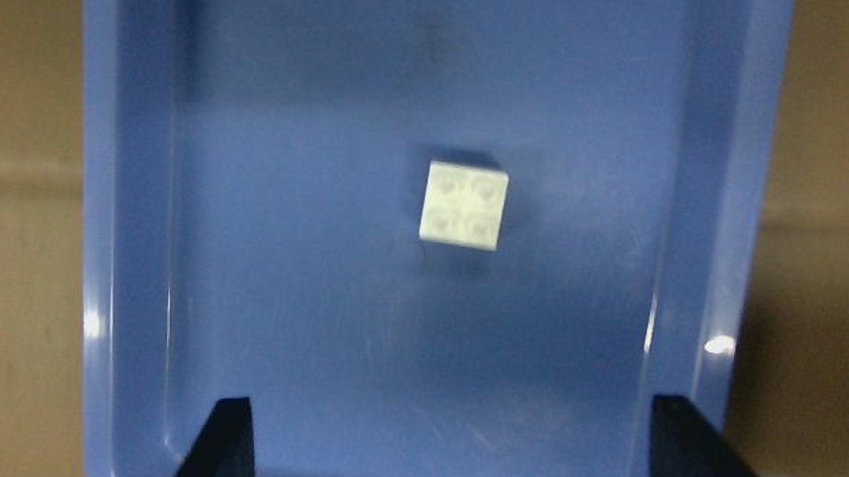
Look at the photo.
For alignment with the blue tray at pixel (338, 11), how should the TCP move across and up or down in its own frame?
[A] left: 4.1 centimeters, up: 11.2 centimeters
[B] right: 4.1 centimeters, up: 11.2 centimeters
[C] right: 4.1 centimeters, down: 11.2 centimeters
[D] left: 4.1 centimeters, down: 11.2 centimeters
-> A
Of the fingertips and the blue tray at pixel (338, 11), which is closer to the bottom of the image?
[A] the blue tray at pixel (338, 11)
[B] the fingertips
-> B
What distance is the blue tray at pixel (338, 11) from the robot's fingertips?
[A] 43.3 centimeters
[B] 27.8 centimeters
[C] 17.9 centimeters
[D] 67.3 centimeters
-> C
